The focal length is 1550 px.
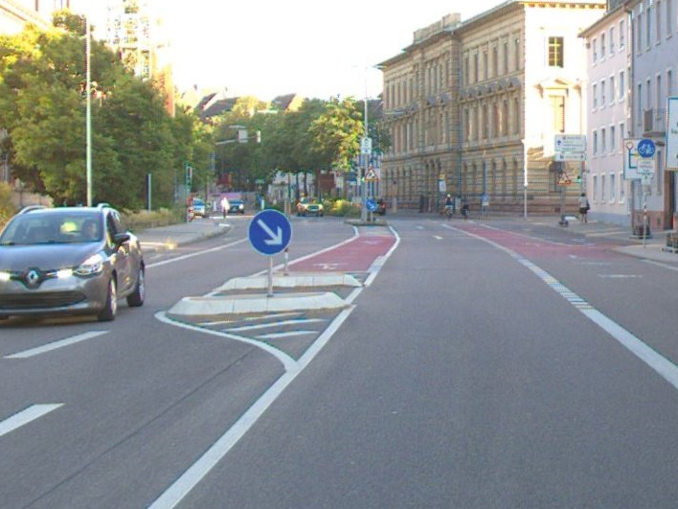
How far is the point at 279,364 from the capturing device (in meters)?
14.5

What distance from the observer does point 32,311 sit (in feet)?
67.5

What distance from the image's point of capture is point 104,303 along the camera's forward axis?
20.8 m

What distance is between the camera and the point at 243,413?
37.3 ft

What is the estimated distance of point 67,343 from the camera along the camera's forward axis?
17886 millimetres

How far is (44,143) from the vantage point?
6187 centimetres

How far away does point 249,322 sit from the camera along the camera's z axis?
64.1 feet

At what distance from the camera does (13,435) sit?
1063 cm

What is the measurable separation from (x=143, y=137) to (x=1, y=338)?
151ft

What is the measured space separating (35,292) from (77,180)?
144 feet

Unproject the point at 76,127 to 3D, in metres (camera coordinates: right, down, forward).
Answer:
(-10.05, -4.73, 61.91)

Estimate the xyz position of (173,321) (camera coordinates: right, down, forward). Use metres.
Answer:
(-2.07, 0.81, 20.32)

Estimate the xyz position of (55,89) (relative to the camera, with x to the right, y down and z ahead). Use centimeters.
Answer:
(-1130, -636, 6443)

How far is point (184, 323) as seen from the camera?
19806mm
